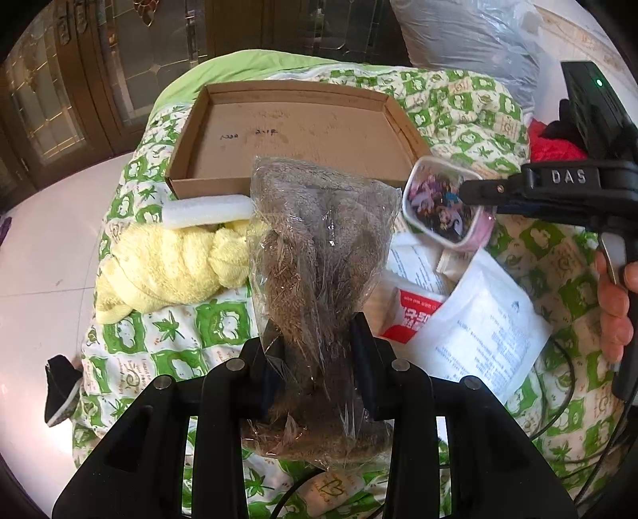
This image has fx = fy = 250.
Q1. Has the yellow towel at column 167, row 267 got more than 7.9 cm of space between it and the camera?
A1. Yes

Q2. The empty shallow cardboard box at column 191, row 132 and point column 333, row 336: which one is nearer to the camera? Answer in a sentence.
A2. For the empty shallow cardboard box at column 191, row 132 versus point column 333, row 336, closer to the camera is point column 333, row 336.

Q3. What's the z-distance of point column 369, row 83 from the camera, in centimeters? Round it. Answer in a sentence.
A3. Point column 369, row 83 is at a depth of 36 cm.

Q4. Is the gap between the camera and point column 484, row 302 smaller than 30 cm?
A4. Yes

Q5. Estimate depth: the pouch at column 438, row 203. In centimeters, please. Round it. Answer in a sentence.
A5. The distance from the camera to the pouch at column 438, row 203 is 19 cm.

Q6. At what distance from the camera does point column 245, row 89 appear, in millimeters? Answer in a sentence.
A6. From where the picture was taken, point column 245, row 89 is about 290 mm away.

